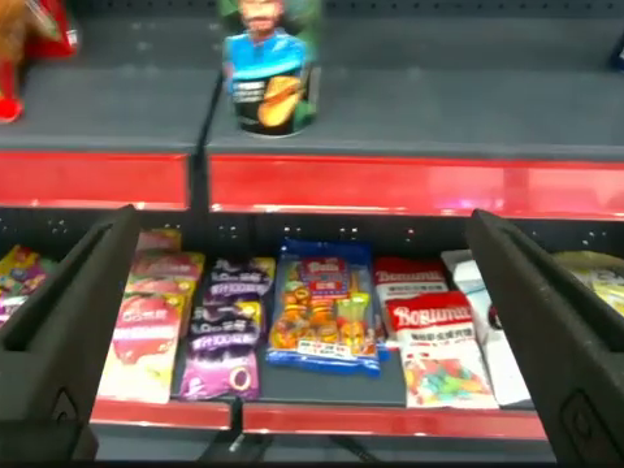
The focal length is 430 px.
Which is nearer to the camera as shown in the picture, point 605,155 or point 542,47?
point 605,155

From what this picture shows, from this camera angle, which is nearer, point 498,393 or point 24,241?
point 498,393

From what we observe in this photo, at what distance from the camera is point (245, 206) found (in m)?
0.31

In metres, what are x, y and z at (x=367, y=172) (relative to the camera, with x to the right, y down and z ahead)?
(0.038, -0.043, 0.305)

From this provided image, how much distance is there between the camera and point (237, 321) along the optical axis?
667 millimetres

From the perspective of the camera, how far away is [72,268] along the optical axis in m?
0.09

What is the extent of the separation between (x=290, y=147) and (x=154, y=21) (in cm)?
31.8

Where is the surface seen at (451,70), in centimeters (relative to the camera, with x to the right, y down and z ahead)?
(13.1, -15.4, 41.8)

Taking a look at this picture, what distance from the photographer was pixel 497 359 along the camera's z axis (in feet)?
2.11

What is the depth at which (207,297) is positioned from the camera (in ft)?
2.29

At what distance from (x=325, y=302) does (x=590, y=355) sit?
1.978 feet

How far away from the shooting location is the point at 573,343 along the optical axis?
8.7cm

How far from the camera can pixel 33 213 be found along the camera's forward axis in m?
0.72

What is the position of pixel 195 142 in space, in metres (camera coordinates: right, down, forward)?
(-0.086, -0.068, 0.310)

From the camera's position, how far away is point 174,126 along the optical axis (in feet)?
1.06

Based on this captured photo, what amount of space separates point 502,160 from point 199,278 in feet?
1.78

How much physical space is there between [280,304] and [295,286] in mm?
42

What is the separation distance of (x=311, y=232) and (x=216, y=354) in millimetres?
269

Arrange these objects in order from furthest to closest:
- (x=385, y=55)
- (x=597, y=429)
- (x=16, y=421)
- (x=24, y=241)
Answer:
(x=24, y=241) > (x=385, y=55) > (x=597, y=429) > (x=16, y=421)

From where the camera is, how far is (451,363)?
2.078ft

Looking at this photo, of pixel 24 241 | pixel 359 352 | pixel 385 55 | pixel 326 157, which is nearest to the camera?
pixel 326 157

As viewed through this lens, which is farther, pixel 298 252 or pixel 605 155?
pixel 298 252

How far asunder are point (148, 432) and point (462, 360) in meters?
0.67
